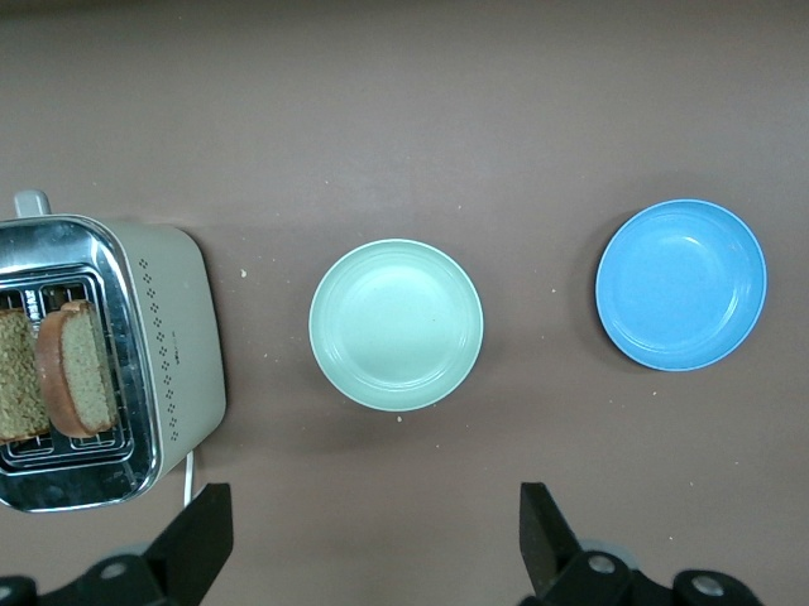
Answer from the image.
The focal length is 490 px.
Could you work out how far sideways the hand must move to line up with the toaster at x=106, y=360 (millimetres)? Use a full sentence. In the left-right direction, the toaster at x=106, y=360 is displaced from the claw by 239 millimeters to the left.
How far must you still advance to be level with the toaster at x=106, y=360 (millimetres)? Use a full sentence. The toaster at x=106, y=360 lies ahead of the gripper tips, along the gripper axis, by 237 millimeters.
